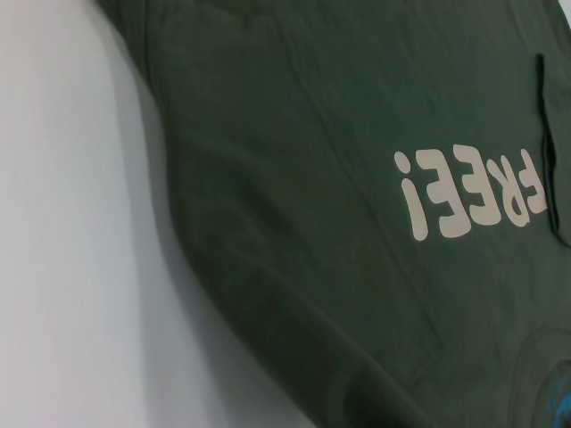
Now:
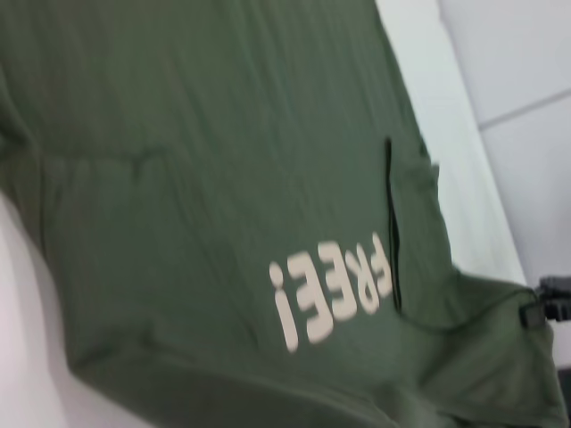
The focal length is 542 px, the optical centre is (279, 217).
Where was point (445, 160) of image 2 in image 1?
out of view
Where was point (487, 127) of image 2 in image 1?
out of view
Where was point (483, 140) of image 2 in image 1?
out of view
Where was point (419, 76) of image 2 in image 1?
out of view
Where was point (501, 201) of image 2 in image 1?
out of view
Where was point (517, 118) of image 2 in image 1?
out of view
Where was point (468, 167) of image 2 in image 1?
out of view
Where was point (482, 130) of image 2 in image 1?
out of view
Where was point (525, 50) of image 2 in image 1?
out of view
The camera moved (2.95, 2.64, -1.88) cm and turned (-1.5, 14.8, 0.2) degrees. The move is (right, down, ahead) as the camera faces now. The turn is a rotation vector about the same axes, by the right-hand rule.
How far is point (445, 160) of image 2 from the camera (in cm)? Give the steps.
In image 1: out of view, so can't triangulate
Estimated depth ≈ 67.1 cm
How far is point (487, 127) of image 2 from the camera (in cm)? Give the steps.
In image 1: out of view, so can't triangulate
Estimated depth ≈ 85.2 cm
